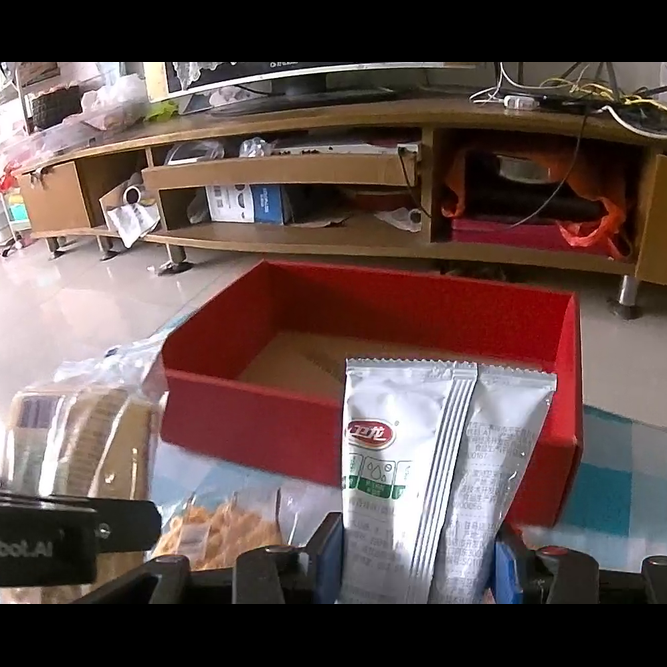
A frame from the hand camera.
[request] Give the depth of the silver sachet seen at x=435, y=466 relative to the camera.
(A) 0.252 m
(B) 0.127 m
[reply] (B)
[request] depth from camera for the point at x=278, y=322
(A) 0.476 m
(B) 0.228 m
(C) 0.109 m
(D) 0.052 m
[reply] (A)
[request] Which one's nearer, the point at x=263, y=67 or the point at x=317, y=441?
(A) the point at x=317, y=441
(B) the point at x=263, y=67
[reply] (A)
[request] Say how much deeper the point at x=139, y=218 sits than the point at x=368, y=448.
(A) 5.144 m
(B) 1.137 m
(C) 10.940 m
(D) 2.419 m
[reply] (B)
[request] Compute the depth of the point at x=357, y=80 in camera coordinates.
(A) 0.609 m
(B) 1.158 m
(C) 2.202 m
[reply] (B)
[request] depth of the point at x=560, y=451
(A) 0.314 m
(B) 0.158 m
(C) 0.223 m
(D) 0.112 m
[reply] (C)
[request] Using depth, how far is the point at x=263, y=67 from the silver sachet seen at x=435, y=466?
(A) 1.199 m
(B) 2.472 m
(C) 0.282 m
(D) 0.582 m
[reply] (A)
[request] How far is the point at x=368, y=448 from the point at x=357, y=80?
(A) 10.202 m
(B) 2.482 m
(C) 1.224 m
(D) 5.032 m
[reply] (C)
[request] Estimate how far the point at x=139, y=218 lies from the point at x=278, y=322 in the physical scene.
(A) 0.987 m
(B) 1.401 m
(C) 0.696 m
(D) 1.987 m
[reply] (A)
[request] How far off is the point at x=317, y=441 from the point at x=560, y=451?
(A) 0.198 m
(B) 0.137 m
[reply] (B)
